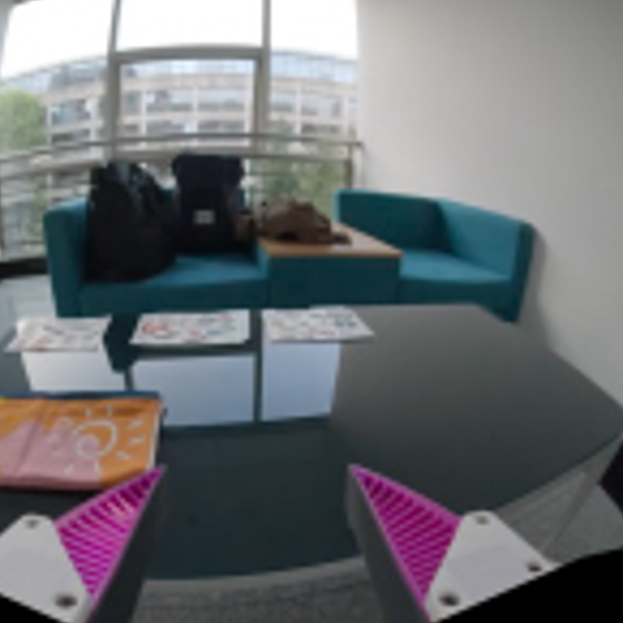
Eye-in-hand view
| estimated 3D distance, point (311, 324) to point (131, 169) | 878 millimetres |
| point (500, 444)-to-point (131, 169) depth gap | 678 millimetres |
| range to point (350, 88) | 2845 millimetres |
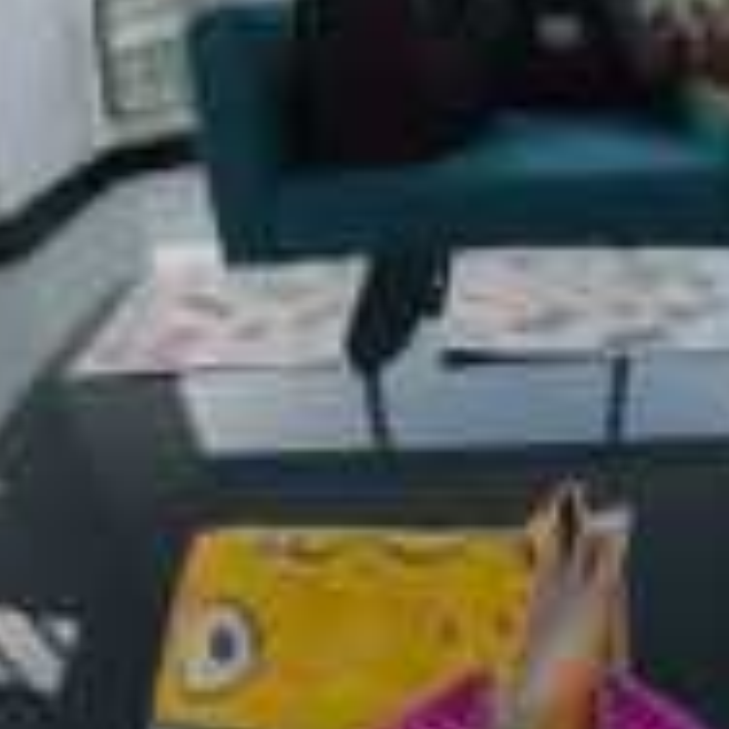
| estimated 3D distance, point (352, 476) to point (166, 515) | 98 millimetres |
| point (166, 515)-to-point (337, 143) depth gap | 551 millimetres |
| range to point (352, 476) | 334 millimetres |
